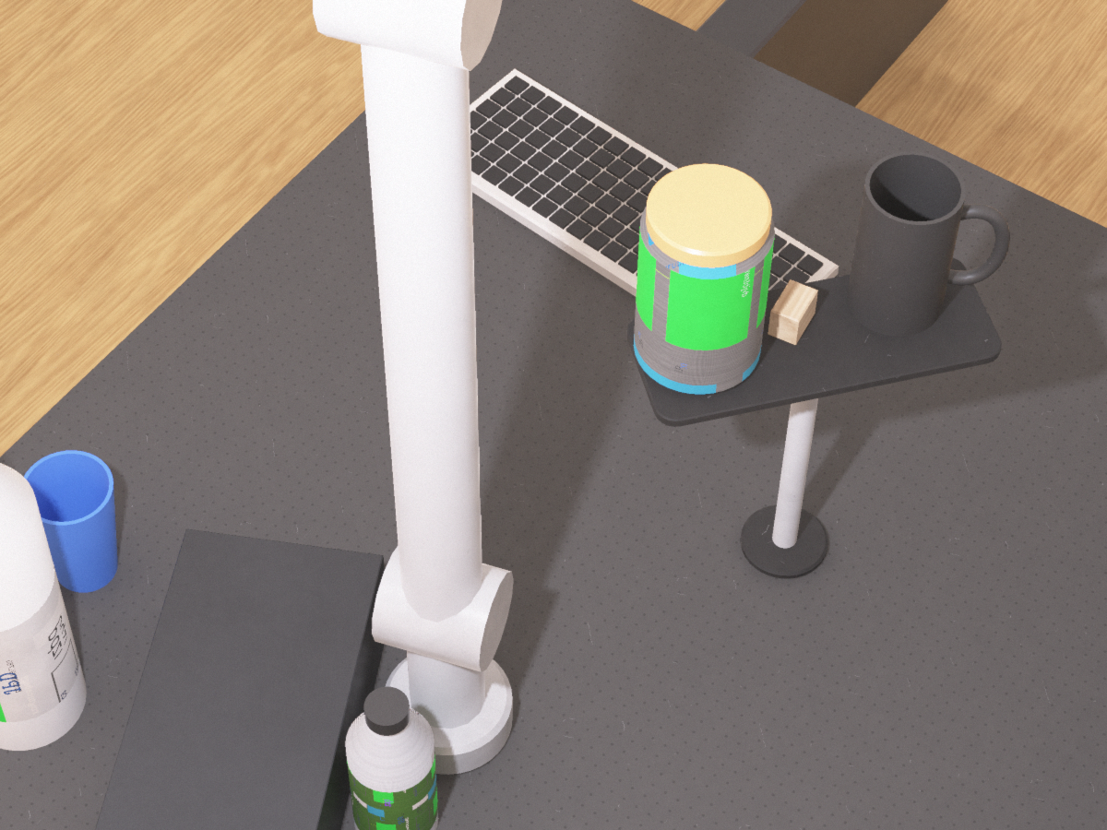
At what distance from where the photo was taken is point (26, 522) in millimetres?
1597

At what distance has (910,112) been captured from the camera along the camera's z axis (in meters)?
3.181

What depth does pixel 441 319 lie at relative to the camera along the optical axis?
54.38 inches

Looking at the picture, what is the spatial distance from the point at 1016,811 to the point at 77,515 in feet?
2.386

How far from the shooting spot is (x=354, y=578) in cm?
174.6

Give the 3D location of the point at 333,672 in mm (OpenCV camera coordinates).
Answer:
(-153, 179, 1698)

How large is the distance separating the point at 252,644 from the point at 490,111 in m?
0.625

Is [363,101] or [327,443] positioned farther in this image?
[363,101]

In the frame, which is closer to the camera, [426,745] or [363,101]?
[426,745]

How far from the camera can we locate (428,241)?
132.7 centimetres

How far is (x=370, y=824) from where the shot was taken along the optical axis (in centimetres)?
168.7

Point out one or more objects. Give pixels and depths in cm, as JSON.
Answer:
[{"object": "bottle", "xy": [392, 765], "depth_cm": 162.6}, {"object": "cup", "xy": [71, 500], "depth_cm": 183.6}]

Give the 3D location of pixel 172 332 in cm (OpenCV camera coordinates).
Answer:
(-31.2, -6.8, 200.6)

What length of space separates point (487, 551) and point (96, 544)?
0.970 feet

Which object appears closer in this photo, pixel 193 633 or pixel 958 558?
pixel 193 633

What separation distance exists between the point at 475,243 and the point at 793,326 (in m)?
0.474

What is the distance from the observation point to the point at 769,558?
1864mm

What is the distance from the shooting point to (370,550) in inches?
73.81
